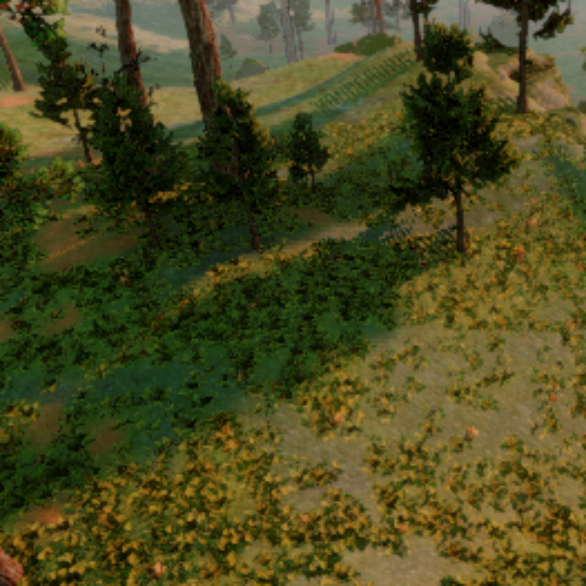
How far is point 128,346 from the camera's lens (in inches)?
968

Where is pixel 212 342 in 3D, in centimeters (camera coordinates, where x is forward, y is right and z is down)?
(2415, -234, 159)

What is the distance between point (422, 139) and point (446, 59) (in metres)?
3.32

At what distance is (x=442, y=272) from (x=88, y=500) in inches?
553

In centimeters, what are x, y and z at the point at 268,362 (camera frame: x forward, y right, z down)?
(2348, -59, 221)

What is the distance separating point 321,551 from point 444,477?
183 inches

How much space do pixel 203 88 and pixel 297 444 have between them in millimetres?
15891

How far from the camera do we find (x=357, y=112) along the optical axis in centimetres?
3936

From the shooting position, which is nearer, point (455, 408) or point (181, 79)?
point (455, 408)

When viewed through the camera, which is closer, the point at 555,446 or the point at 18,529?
the point at 18,529

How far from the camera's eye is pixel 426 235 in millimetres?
28893

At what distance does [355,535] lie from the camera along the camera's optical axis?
60.7ft

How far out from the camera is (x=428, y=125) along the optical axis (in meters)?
25.8

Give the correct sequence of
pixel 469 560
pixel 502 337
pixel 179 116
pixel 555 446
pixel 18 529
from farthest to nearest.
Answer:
pixel 179 116, pixel 502 337, pixel 555 446, pixel 18 529, pixel 469 560

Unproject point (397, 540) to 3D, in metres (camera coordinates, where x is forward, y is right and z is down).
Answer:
(18.50, 2.80, 6.50)

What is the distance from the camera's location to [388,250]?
28050 millimetres

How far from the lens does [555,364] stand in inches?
969

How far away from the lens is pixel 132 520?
20.1 m

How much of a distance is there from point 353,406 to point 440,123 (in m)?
9.84

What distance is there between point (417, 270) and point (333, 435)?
8421 mm

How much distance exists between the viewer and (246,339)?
79.1 feet

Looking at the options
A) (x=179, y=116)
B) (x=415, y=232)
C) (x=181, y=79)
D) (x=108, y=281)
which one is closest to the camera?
(x=108, y=281)

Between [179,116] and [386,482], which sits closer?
[386,482]
